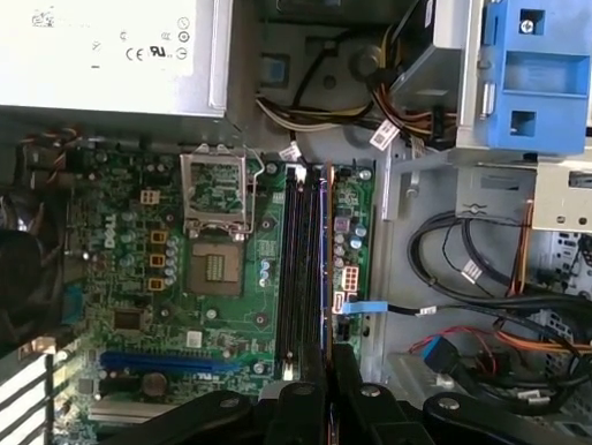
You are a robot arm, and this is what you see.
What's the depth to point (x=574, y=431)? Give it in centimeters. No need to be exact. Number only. 27
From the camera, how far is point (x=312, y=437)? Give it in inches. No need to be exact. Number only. 3
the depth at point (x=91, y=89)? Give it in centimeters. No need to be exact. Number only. 21
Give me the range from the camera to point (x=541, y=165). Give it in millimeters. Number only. 205
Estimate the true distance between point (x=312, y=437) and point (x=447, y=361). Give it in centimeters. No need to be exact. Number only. 26
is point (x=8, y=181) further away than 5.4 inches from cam yes
